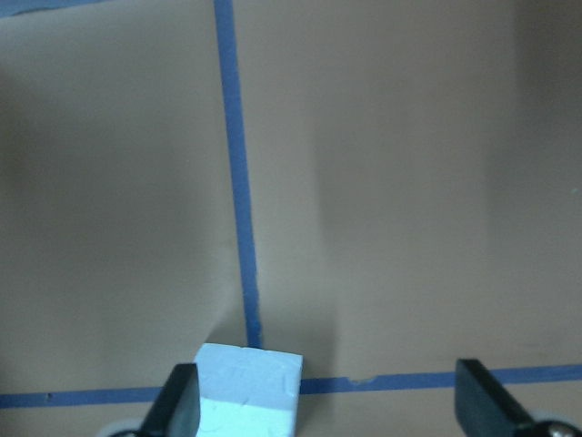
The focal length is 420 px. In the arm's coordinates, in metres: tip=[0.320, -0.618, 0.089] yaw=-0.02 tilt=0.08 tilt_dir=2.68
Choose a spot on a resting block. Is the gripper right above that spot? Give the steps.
Resting block: at (249, 386)
Where the gripper would land: (326, 306)
Gap right in the picture ≈ -0.038 m
Gap up in the picture ≈ -0.030 m
Picture right, in the arm's axes = (cos(yaw), sin(yaw)) = (cos(-0.02), sin(-0.02)) = (1.000, -0.020)
Picture up, in the arm's axes = (-sin(yaw), cos(yaw)) = (0.020, 1.000)
Move = gap right * picture right + gap up * picture up = -0.038 * (1.000, -0.020) + (-0.030) * (0.020, 1.000) = (-0.039, -0.029) m
Goal = tip + move = (0.320, -0.618) + (-0.039, -0.029) = (0.281, -0.647) m
Distance to move = sqrt((-0.039)^2 + (-0.029)^2) = 0.049 m
Lined up (within 0.02 m)? 0.049 >= 0.02, so no
